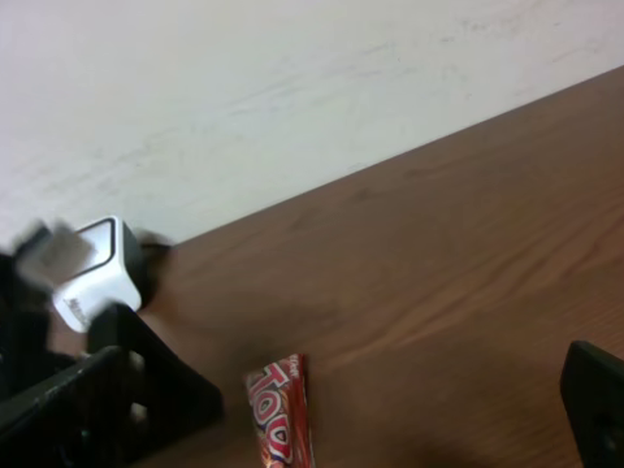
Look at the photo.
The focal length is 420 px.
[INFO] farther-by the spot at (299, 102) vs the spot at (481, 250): 0.190 m.
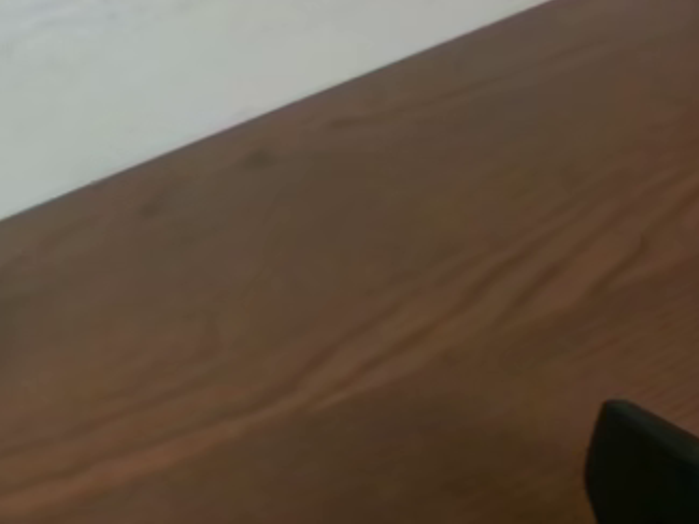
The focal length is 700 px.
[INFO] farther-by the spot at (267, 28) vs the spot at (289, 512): 0.281 m.
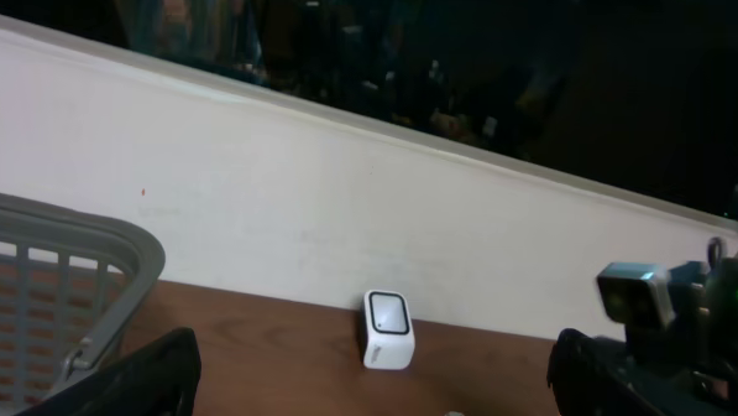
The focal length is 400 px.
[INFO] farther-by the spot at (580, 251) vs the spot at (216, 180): 0.169 m.
